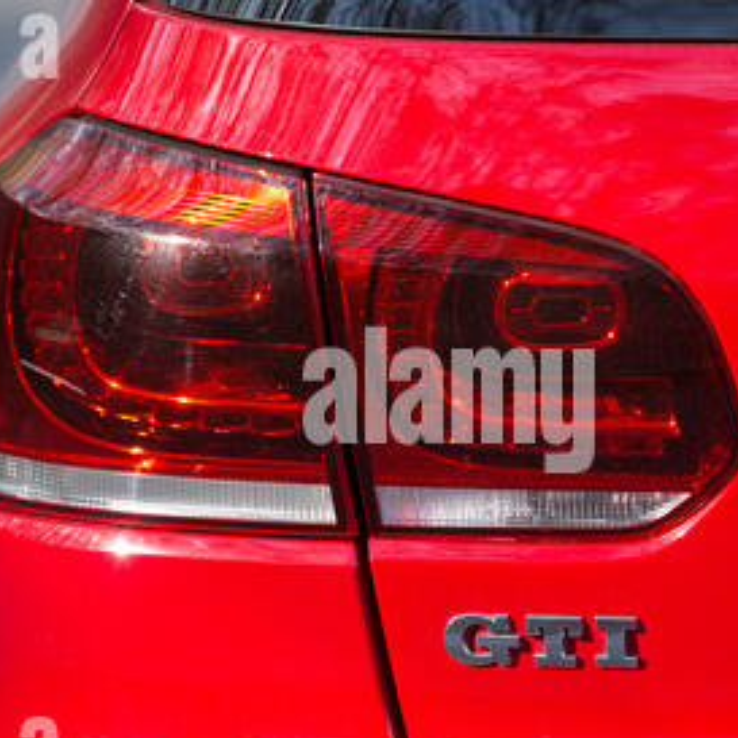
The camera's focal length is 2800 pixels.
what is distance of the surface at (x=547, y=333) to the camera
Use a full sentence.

The surface at (x=547, y=333) appears at a camera distance of 4.5 ft.

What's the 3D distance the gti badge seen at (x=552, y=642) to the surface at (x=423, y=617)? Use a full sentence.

The distance from the gti badge seen at (x=552, y=642) to the surface at (x=423, y=617) is 0.2 ft.

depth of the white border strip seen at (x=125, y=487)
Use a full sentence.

Seen from the camera, the white border strip seen at (x=125, y=487) lies at a depth of 4.7 ft.

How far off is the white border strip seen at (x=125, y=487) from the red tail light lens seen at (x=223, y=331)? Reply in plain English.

Straight-line distance, the red tail light lens seen at (x=223, y=331) to the white border strip seen at (x=125, y=487): 0.3 ft.

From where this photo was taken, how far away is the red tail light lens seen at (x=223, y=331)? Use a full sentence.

The red tail light lens seen at (x=223, y=331) has a depth from the camera of 4.6 ft.

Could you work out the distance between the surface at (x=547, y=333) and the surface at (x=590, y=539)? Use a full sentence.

The real-world distance between the surface at (x=547, y=333) and the surface at (x=590, y=539) is approximately 0.3 ft.

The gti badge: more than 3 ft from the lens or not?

Yes

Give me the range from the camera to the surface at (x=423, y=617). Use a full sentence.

Along the camera's viewing axis, the surface at (x=423, y=617) is 4.5 ft out.

